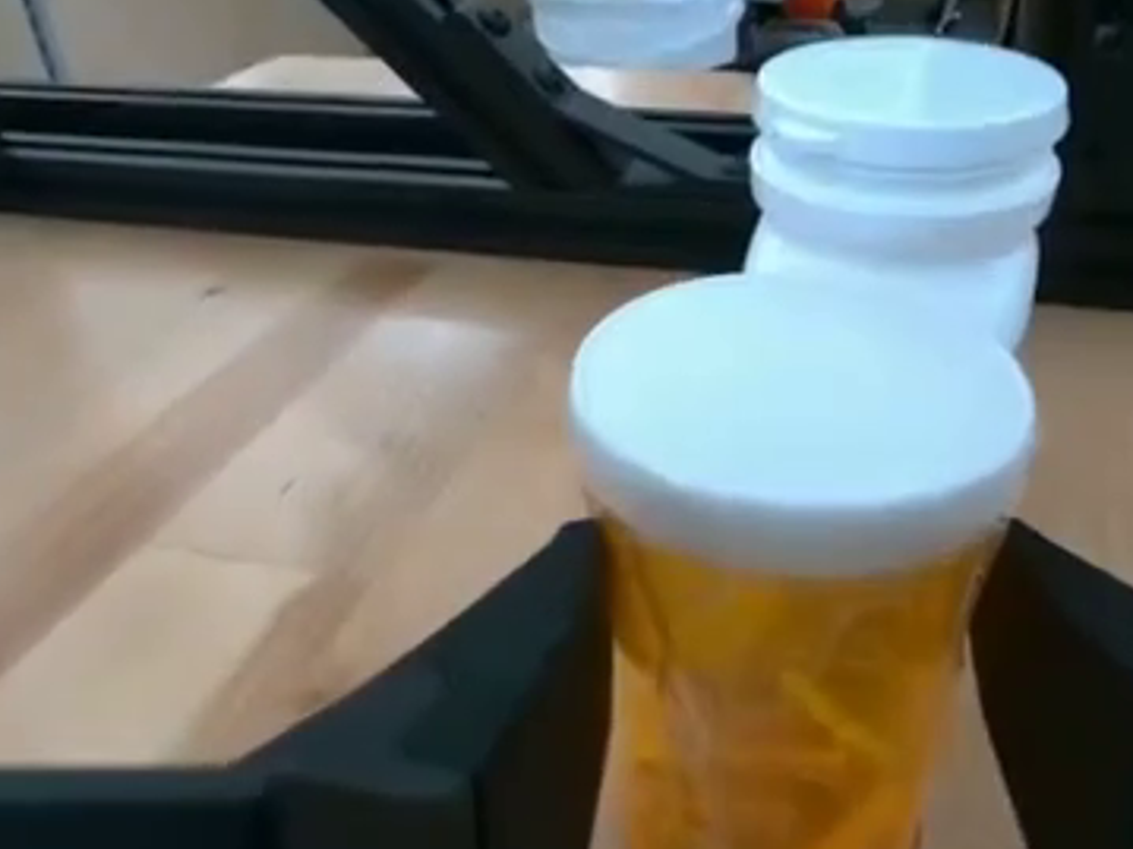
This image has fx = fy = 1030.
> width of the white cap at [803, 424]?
4.0 centimeters.
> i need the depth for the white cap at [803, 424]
9.0 centimeters.
